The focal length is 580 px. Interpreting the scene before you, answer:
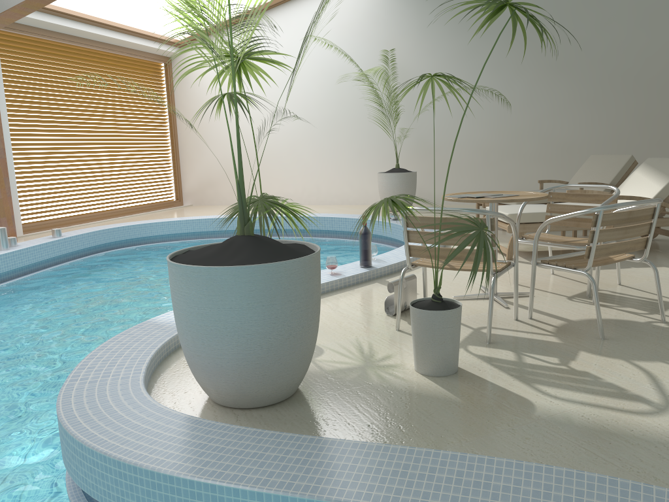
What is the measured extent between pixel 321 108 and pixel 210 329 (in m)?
9.13

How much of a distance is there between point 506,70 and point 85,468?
9.34 metres

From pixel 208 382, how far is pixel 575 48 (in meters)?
9.05

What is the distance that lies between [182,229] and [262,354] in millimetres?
6996

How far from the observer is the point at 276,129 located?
11.3 m

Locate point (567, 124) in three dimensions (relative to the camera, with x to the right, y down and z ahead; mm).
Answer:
(3844, -2087, 9563)

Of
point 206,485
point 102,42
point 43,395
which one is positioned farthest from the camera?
point 102,42

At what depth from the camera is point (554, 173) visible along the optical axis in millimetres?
9759

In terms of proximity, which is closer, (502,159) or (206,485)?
(206,485)

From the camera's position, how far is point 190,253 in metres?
2.60

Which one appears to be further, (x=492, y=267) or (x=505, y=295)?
(x=505, y=295)

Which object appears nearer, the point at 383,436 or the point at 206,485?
the point at 206,485

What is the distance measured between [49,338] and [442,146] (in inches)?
300

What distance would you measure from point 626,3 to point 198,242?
24.8 feet

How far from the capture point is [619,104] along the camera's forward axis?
9.27 metres

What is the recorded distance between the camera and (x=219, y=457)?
1914 millimetres

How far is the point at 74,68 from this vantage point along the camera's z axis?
9695mm

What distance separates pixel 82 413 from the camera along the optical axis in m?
2.29

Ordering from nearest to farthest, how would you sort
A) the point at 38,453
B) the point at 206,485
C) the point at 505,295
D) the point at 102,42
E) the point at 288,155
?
the point at 206,485, the point at 38,453, the point at 505,295, the point at 102,42, the point at 288,155

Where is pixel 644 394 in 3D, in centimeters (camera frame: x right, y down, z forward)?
(131, 61, 245)

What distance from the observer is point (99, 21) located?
9352 millimetres

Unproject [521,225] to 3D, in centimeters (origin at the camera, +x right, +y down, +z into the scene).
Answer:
(170, -23, 529)

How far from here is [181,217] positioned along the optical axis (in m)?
9.17
